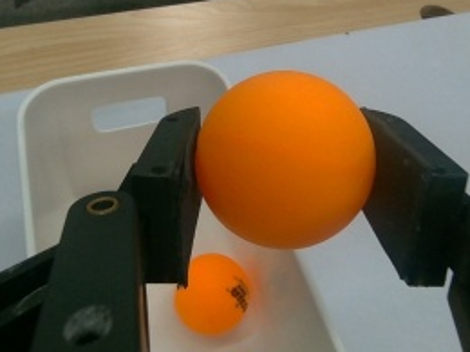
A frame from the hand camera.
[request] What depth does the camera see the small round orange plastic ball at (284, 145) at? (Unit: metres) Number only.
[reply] 0.082
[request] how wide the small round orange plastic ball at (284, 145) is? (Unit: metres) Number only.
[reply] 0.040
